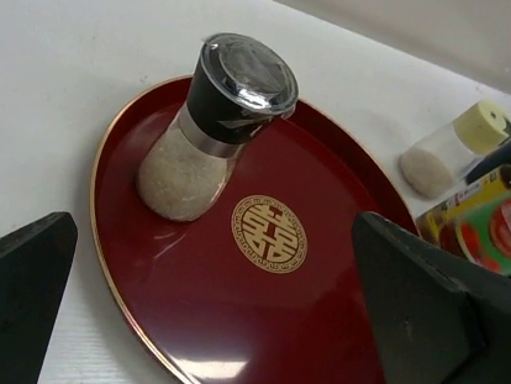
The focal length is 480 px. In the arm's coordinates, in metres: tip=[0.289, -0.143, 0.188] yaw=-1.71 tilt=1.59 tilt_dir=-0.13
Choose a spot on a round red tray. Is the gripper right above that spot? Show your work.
Round red tray: pixel (242, 298)
Going straight down, the gripper lands at: (74, 380)
Gap right in the image ≈ 0.104 m
Gap up in the image ≈ 0.070 m
Image right, in the arm's axes = (cos(yaw), sin(yaw)) = (cos(-1.71), sin(-1.71)) = (-0.139, -0.990)
Image up, in the arm's axes = (-sin(yaw), cos(yaw)) = (0.990, -0.139)
Move = gap right × image right + gap up × image up = 0.104 × (-0.139, -0.990) + 0.070 × (0.990, -0.139) = (0.055, -0.113) m
Goal = tip + move = (0.289, -0.143) + (0.055, -0.113) = (0.344, -0.256) m
Length of the move = √(0.055² + (-0.113)²) = 0.126 m
Lined up (within 0.02 m)? 0.126 ≥ 0.02, so no
